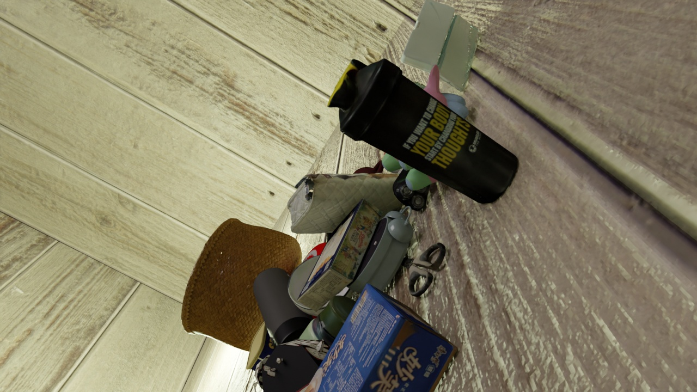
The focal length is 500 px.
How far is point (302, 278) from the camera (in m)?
0.854
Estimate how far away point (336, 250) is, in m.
0.780
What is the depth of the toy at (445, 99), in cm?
77.0
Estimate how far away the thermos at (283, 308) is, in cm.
92.9
